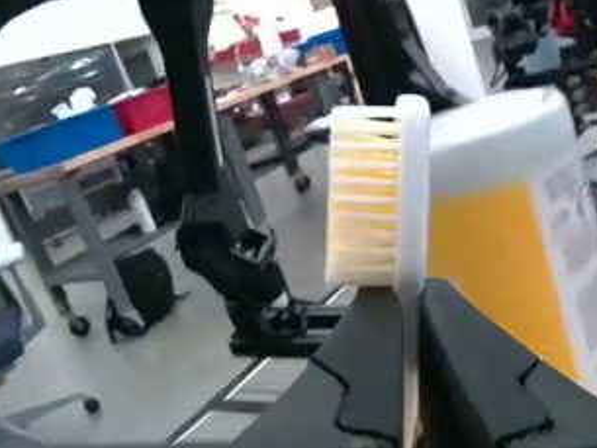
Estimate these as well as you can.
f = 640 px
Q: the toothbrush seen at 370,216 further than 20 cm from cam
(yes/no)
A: no
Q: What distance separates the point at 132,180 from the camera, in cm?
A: Roughly 384.2 cm from the viewpoint.
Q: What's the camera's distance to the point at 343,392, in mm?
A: The point at 343,392 sits about 67 mm away.
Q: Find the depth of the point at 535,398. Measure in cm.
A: Roughly 6.5 cm from the viewpoint.
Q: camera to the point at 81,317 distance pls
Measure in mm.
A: About 3905 mm from the camera.
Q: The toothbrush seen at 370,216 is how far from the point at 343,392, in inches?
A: roughly 1.5 in
